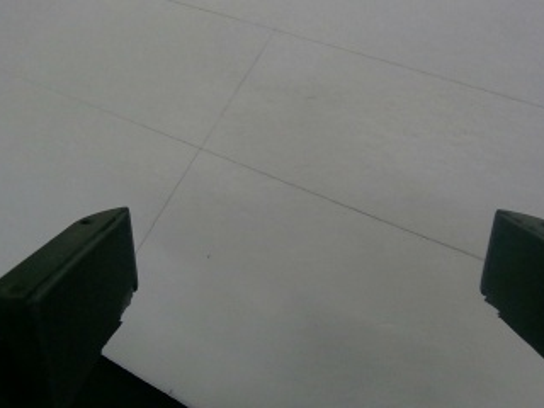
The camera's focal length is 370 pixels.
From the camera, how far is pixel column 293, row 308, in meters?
Somewhere near 0.164 m.
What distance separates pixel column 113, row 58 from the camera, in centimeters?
About 23.1 cm.
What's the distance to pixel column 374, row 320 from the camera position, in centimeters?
The camera is 16.0 cm from pixel column 374, row 320.
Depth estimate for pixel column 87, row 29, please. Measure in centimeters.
24.3 cm.
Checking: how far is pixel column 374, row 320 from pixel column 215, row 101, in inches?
Estimated: 5.7 in.
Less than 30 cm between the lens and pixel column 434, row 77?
Yes
